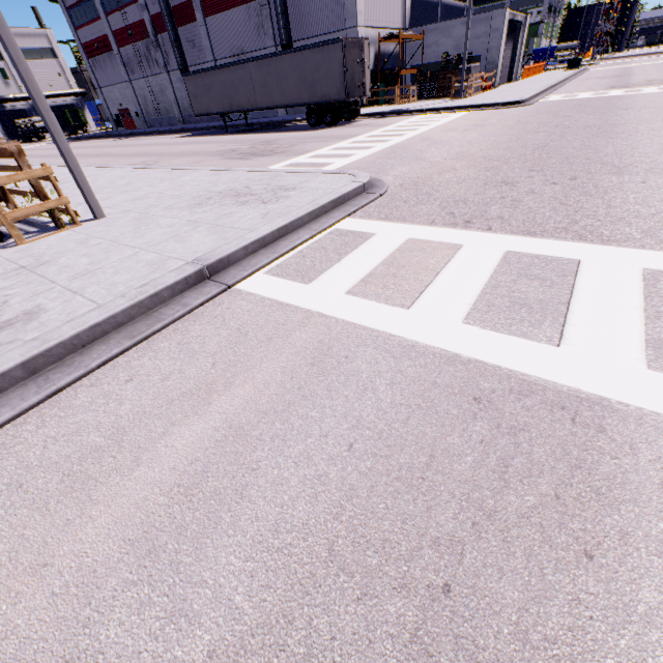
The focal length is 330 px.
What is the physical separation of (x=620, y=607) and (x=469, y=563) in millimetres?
634

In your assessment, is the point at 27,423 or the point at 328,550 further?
the point at 27,423

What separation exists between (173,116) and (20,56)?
137ft

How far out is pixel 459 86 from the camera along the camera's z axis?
2289 cm

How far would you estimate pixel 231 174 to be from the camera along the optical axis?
9.76 metres

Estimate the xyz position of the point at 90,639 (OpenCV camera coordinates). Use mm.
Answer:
(-1181, 1511, 1625)

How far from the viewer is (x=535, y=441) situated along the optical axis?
86.5 inches

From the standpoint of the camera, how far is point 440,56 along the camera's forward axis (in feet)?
93.0

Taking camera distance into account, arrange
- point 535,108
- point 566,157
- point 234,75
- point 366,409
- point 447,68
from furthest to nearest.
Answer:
point 447,68 → point 234,75 → point 535,108 → point 566,157 → point 366,409

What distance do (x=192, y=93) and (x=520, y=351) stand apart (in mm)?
32533

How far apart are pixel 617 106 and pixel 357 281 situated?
57.2ft

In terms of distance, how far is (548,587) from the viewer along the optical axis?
5.21 ft

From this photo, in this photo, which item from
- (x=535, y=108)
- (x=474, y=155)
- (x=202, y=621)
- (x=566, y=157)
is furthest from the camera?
(x=535, y=108)

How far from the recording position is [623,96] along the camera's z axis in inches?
634

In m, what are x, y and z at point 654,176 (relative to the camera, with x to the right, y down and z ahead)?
(6.03, -2.89, 6.20)

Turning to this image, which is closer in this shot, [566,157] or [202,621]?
[202,621]

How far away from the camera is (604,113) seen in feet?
41.8

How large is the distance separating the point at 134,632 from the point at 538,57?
95.5 m

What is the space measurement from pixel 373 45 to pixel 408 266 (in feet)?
100

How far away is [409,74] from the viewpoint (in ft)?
99.6

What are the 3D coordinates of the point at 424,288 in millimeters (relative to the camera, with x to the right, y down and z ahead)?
(1095, -508, 3914)

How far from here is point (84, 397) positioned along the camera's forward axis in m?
3.05

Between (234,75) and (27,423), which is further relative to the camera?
(234,75)
